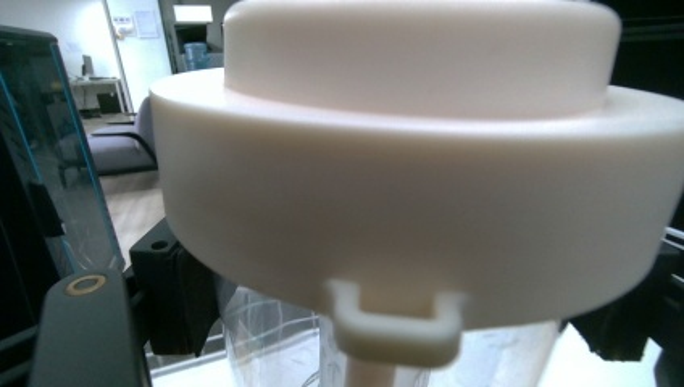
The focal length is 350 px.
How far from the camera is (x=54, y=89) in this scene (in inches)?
51.05

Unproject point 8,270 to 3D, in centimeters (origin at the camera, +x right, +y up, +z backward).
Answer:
(-92.1, -21.1, -96.2)

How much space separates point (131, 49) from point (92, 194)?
3.43 meters

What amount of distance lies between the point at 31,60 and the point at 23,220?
1.867 ft

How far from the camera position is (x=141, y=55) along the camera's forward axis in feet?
13.36

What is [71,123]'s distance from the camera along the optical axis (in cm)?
139.6

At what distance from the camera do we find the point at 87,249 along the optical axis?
1.44 meters

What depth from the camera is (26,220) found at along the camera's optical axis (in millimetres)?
1027

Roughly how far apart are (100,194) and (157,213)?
1.01 meters

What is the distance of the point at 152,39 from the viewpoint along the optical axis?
4000 mm

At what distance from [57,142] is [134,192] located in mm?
1891

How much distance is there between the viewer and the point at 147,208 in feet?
8.77

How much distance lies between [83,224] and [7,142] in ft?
1.72

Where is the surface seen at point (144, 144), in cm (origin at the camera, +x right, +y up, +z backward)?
(-167.1, 41.9, -294.2)

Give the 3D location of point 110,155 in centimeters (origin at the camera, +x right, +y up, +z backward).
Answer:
(-187.9, 31.0, -281.9)

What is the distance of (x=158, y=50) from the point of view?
399.7cm

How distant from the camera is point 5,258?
3.131 feet
